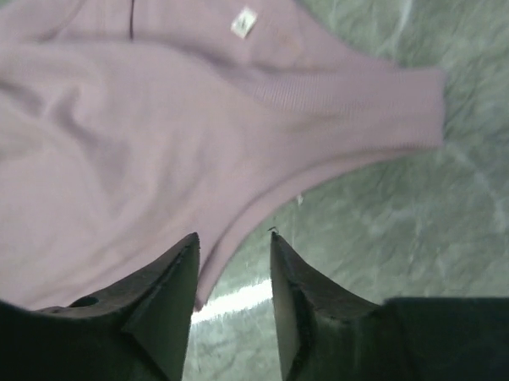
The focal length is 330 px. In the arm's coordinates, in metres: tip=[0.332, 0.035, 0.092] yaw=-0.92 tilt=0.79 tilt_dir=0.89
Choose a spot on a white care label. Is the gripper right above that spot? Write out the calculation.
White care label: at (243, 24)
Spot straight below the gripper: (267, 214)
Gap right in the picture ≈ -0.015 m
Gap up in the picture ≈ 0.125 m
Picture right, in the arm's axes = (cos(yaw), sin(yaw)) = (cos(-0.92), sin(-0.92)) = (0.606, -0.796)
Picture up, in the arm's axes = (-sin(yaw), cos(yaw)) = (0.796, 0.606)
Move = gap right × picture right + gap up × picture up = -0.015 × (0.606, -0.796) + 0.125 × (0.796, 0.606) = (0.090, 0.088) m
New position = tip + move = (0.332, 0.035) + (0.090, 0.088) = (0.422, 0.123) m
Distance to move = √(0.090² + 0.088²) = 0.126 m
Lined up (within 0.02 m)? 0.126 ≥ 0.02, so no
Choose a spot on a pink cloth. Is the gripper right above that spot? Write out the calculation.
Pink cloth: at (134, 127)
Spot straight below the gripper: (267, 214)
Gap right in the picture ≈ -0.098 m
Gap up in the picture ≈ 0.062 m
Picture right, in the arm's axes = (cos(yaw), sin(yaw)) = (cos(-0.92), sin(-0.92)) = (0.606, -0.796)
Picture up, in the arm's axes = (-sin(yaw), cos(yaw)) = (0.796, 0.606)
Move = gap right × picture right + gap up × picture up = -0.098 × (0.606, -0.796) + 0.062 × (0.796, 0.606) = (-0.010, 0.116) m
New position = tip + move = (0.332, 0.035) + (-0.010, 0.116) = (0.322, 0.151) m
Distance to move = √((-0.010)² + 0.116²) = 0.116 m
Lined up (within 0.02 m)? 0.116 ≥ 0.02, so no
